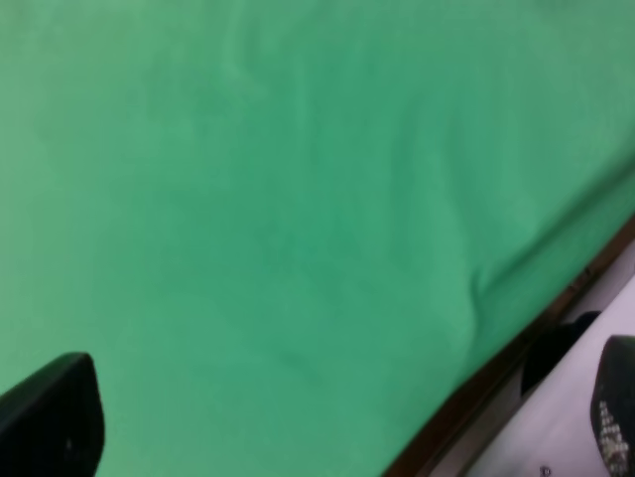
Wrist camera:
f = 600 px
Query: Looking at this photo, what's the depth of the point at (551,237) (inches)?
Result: 15.0 in
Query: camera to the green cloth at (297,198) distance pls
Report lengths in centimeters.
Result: 38.9 cm
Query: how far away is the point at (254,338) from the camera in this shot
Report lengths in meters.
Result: 0.360 m
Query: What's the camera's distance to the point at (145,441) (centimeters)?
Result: 34.2 cm
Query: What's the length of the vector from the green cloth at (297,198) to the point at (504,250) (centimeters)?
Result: 13.3 cm
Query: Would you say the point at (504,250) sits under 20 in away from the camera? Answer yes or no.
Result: yes
